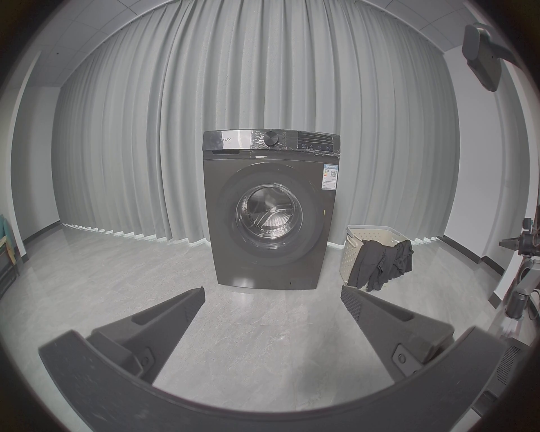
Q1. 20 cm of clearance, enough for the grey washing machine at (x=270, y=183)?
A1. no

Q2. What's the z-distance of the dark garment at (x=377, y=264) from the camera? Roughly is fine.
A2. around 63 cm

